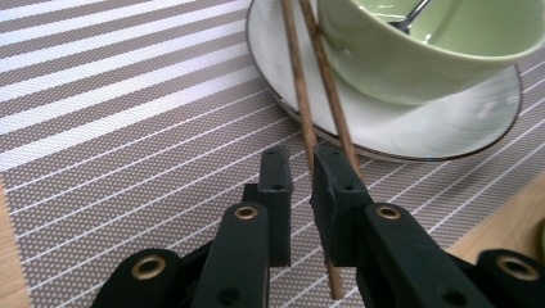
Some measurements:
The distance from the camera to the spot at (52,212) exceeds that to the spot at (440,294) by 0.081 metres.
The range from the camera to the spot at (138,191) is 0.147 metres.
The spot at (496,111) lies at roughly 0.191 metres from the camera.
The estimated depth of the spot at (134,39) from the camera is 0.206 metres.
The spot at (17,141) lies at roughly 0.140 metres from the camera.
